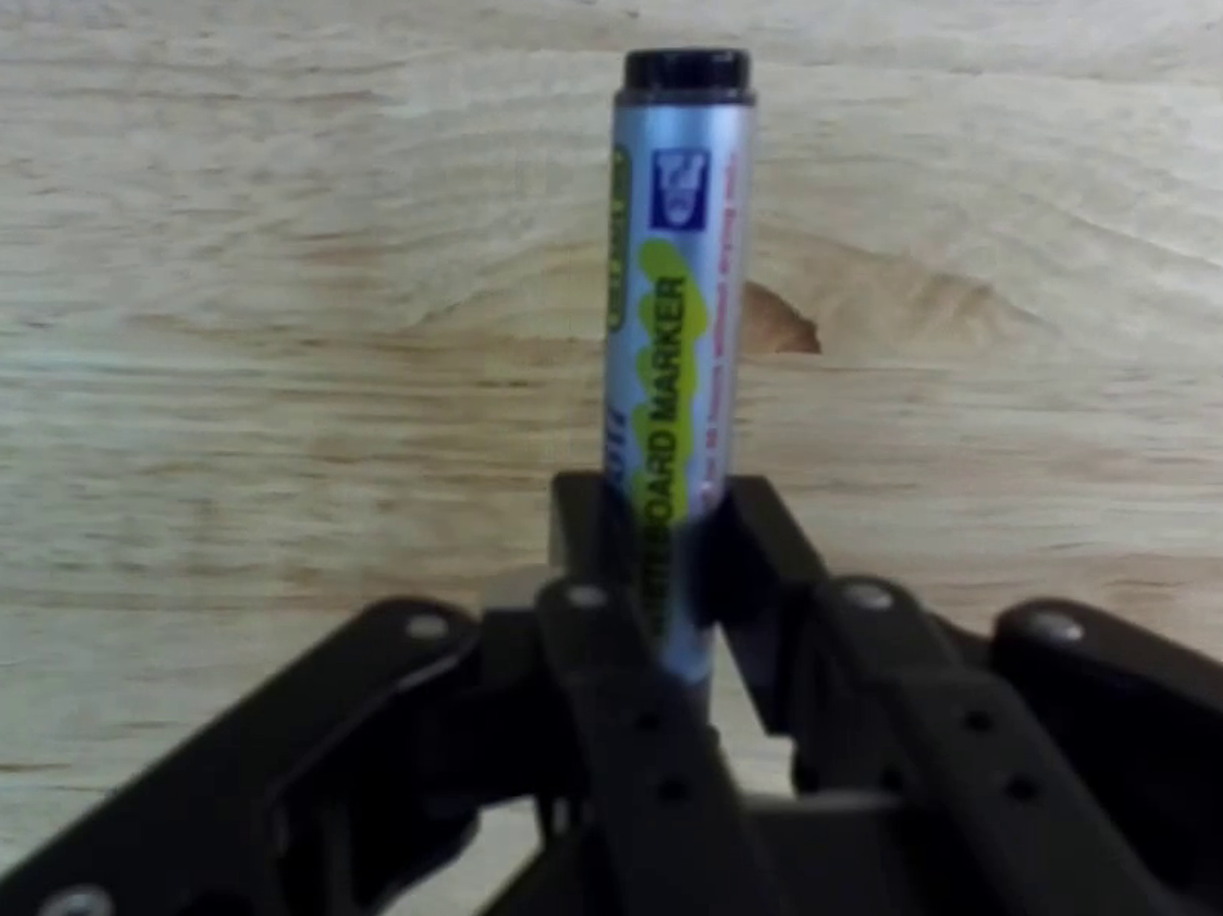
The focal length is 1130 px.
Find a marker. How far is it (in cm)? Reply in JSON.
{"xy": [682, 118], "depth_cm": 13.9}
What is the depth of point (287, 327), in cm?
20.9
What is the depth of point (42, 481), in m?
0.22
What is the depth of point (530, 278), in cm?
20.6
